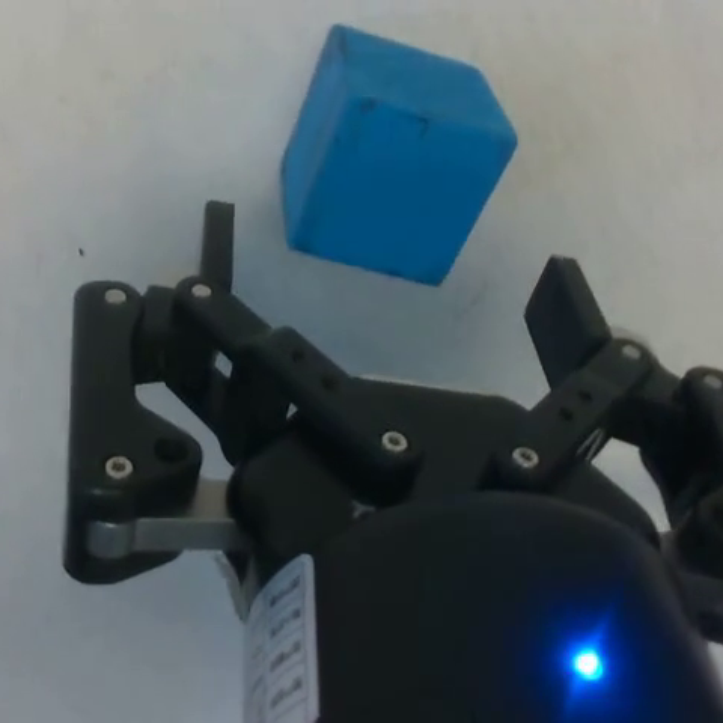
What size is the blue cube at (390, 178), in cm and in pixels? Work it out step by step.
True span ≈ 6.7 cm
Edge pixels: (361, 267), (432, 54)
Apparent span = √((432 − 361)² + (267 − 54)²) = 225 px
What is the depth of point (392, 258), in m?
0.263
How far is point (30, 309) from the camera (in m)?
0.331
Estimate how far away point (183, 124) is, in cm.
28.8
